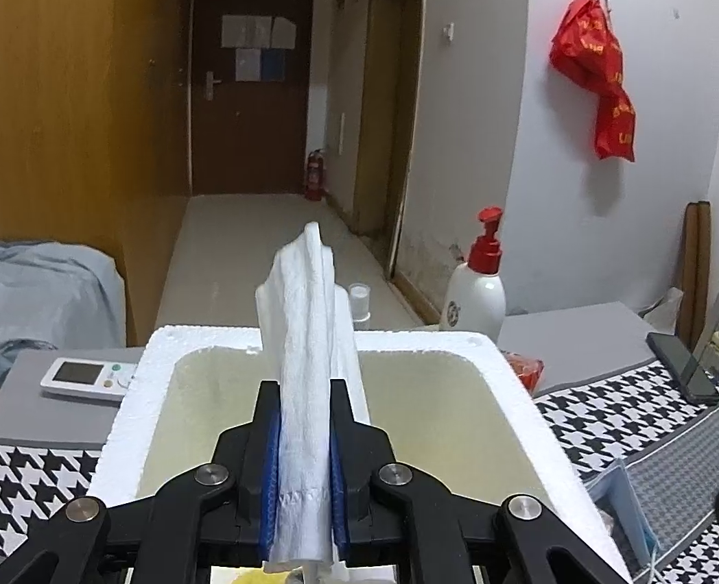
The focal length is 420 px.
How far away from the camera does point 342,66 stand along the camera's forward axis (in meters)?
2.962

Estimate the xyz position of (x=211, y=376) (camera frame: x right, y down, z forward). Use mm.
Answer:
(-72, 42, 197)

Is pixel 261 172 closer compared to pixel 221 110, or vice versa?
pixel 221 110

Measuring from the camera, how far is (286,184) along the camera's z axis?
3.781m

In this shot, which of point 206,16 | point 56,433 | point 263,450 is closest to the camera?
point 263,450

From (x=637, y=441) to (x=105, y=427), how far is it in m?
0.538

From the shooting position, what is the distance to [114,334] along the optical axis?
1.122 meters

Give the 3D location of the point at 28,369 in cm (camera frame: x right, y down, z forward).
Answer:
(-36.0, 8.9, 35.4)

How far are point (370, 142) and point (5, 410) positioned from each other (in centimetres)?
270.1

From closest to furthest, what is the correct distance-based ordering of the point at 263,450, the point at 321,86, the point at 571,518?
the point at 263,450 < the point at 571,518 < the point at 321,86

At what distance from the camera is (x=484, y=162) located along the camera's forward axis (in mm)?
1486

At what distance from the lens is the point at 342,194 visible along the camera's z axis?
3199 mm

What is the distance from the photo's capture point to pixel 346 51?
2.832 metres

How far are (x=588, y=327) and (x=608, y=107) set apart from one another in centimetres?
116.4

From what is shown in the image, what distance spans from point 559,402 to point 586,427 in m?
0.045

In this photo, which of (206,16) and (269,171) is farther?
(269,171)

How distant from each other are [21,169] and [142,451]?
4.345 feet

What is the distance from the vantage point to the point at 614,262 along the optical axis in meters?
1.713

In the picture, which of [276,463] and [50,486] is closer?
[276,463]

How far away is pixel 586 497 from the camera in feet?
0.426

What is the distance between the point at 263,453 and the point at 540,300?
175.5 centimetres

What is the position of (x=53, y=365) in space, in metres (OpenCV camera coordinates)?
(-0.313, 0.079, 0.350)

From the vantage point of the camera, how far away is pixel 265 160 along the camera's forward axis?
11.887 feet
